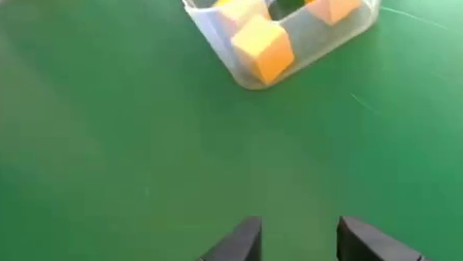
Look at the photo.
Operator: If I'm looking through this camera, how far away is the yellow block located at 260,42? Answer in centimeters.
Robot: 21.1cm
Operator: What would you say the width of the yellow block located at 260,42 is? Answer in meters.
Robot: 0.033m
